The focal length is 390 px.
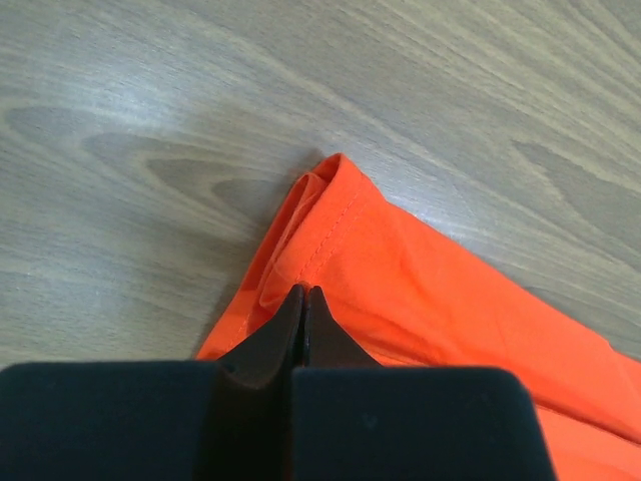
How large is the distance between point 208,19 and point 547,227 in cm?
21.1

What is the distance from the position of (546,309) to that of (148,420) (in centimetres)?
25.7

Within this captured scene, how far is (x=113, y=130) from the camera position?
0.503ft

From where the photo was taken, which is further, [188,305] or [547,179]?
[547,179]

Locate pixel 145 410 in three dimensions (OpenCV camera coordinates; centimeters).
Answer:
(-1.4, 1.3, 3.1)

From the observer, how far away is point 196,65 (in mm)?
157

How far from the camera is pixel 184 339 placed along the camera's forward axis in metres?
0.181

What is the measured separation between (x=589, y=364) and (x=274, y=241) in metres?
0.231

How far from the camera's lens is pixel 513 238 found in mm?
226

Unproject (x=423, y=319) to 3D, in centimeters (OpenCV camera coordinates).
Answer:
(5.3, 3.9, 20.7)

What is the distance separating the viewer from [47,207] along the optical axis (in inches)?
6.00

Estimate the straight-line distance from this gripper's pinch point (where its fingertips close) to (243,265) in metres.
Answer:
0.045

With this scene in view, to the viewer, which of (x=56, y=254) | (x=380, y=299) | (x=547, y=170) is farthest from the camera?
(x=547, y=170)

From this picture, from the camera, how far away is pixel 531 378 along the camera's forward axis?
24.4cm

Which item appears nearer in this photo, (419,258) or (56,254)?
(56,254)

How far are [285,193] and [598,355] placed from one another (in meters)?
0.238

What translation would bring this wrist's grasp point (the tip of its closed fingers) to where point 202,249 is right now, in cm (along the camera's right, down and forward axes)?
(-4.7, -1.7, 2.5)

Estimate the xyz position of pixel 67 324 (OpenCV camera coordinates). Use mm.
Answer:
(-108, 33, 164)

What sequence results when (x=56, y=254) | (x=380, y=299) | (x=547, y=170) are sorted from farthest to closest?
(x=547, y=170), (x=380, y=299), (x=56, y=254)

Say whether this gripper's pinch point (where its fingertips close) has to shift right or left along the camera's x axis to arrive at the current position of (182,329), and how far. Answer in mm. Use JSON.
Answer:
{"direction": "left", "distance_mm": 58}

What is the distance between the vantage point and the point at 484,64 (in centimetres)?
19.5

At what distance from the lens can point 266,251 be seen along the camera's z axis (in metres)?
0.177

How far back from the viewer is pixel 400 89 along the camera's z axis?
185 millimetres

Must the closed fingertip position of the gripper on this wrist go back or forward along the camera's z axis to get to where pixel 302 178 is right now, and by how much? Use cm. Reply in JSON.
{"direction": "forward", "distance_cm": 2.7}

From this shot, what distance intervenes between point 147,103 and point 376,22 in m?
0.105

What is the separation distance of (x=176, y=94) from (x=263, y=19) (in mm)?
48
